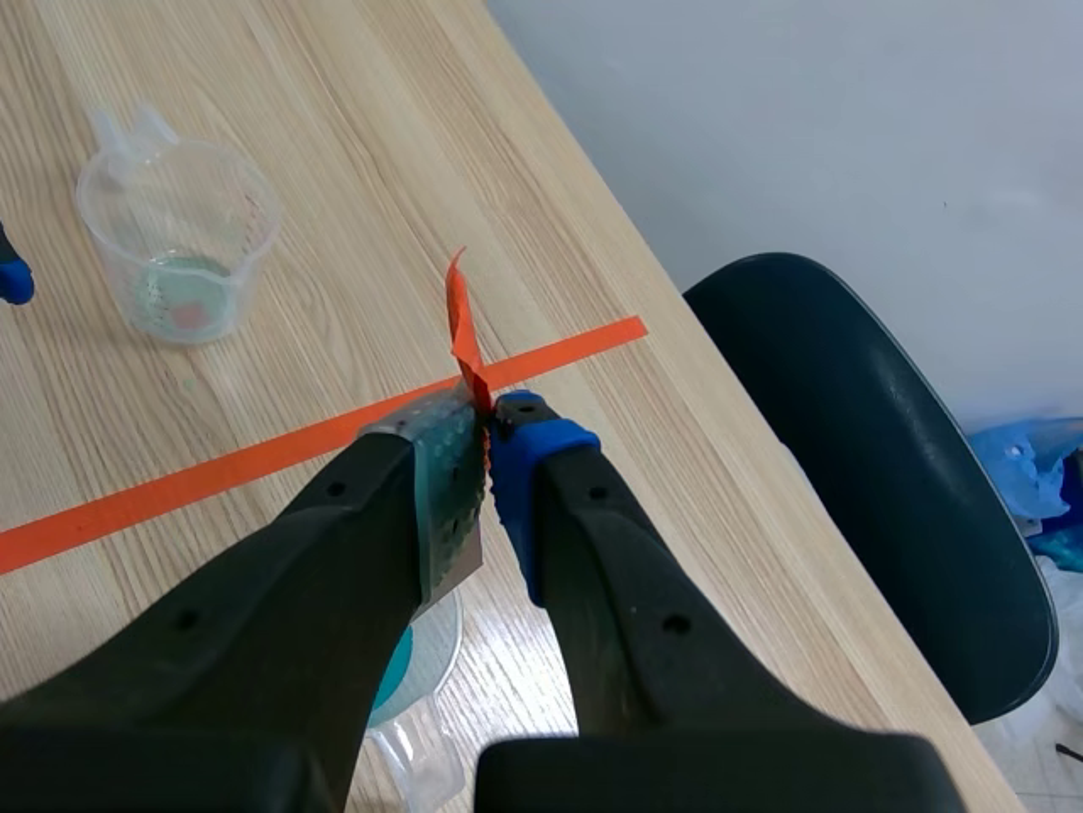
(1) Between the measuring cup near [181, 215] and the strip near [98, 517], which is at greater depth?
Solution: the measuring cup
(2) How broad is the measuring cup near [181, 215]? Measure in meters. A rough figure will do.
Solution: 0.09 m
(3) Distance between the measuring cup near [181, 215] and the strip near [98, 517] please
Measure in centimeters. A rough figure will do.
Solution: 20 cm
